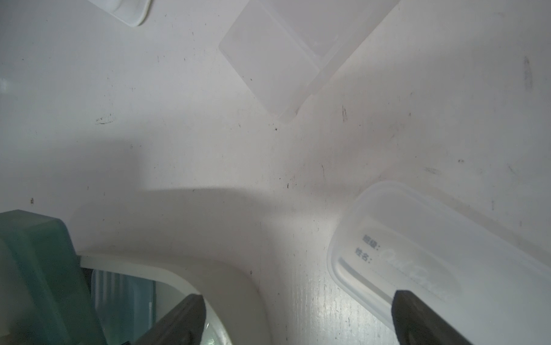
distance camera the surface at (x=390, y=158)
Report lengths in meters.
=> 0.134
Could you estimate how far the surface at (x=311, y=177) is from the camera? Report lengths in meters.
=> 0.152
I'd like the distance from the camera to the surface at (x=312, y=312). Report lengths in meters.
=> 0.150
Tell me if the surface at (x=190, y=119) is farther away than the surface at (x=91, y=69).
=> No
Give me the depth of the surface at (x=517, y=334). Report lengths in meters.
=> 0.105
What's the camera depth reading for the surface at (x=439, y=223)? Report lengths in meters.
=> 0.116
